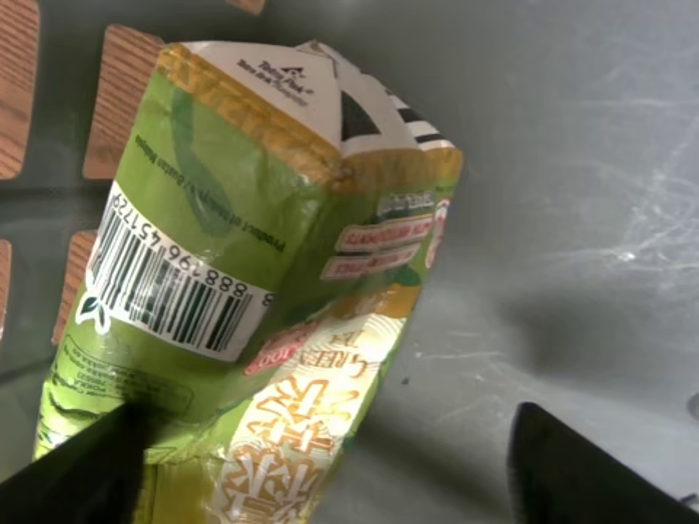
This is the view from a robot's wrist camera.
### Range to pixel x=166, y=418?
around 8.3cm

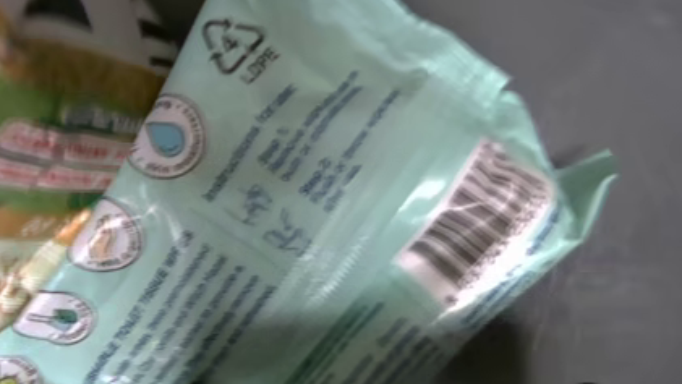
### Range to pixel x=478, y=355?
around 11.0cm

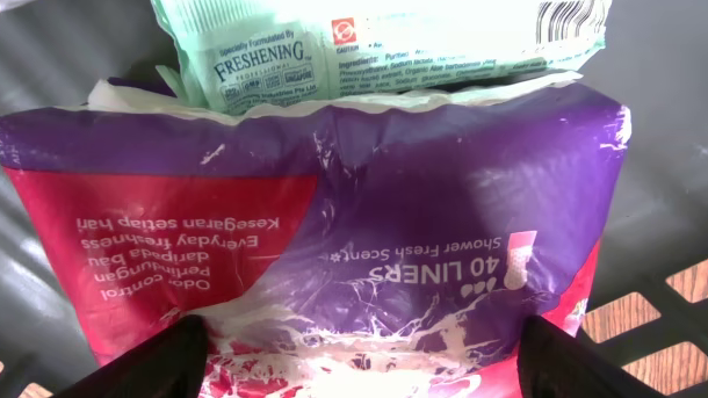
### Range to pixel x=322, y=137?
around 7.3cm

